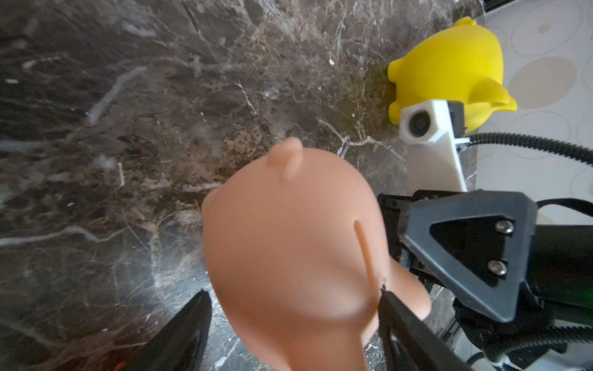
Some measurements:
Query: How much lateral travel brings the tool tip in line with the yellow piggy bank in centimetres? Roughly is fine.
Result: right by 16 centimeters
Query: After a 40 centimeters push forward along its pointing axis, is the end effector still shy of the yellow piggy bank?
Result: no
